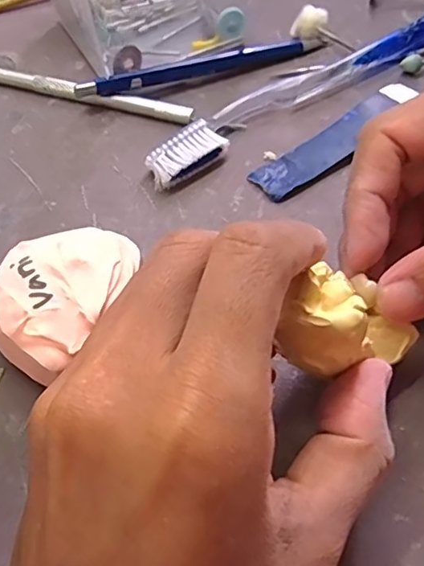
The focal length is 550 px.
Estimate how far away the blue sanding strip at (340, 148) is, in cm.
25.4
